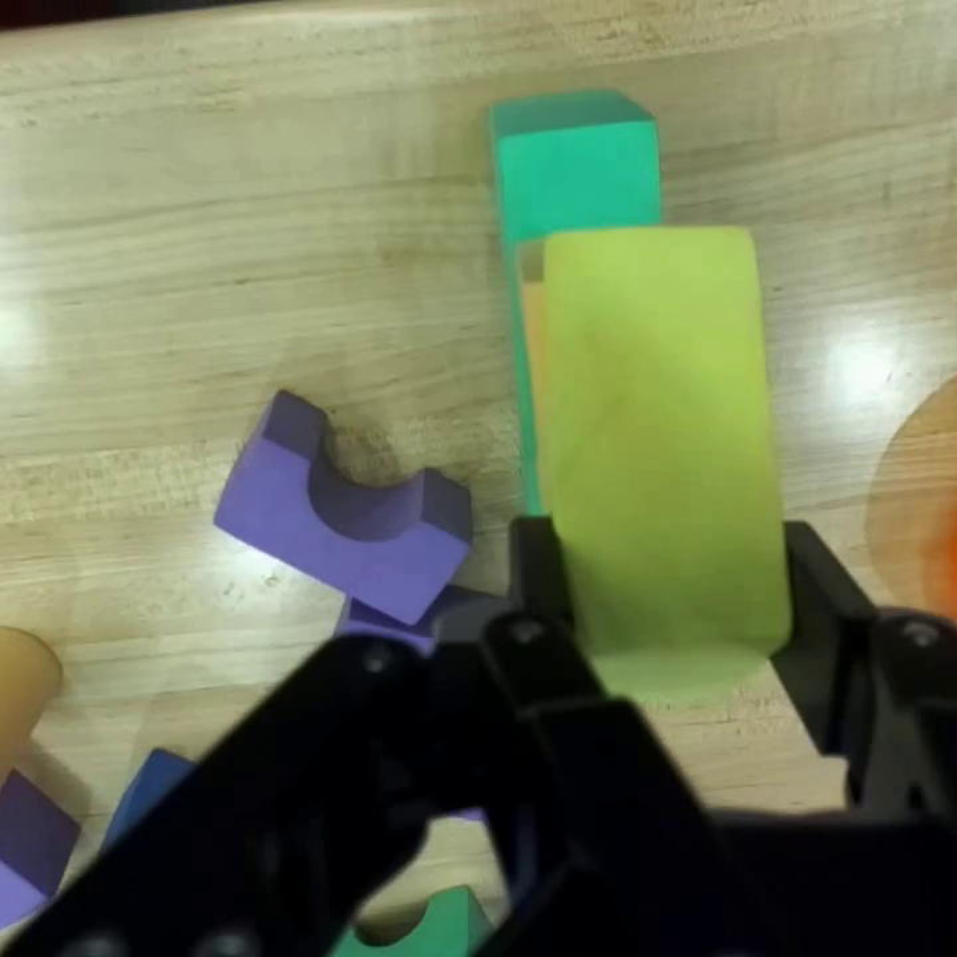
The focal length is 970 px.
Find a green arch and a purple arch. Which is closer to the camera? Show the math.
Green arch: at (578, 174), depth ≈ 22.2 cm
Purple arch: at (350, 511), depth ≈ 32.5 cm
Depths: 22.2 < 32.5
Answer: green arch
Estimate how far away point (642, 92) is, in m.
0.29
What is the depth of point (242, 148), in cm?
29.0
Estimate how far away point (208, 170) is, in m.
0.29
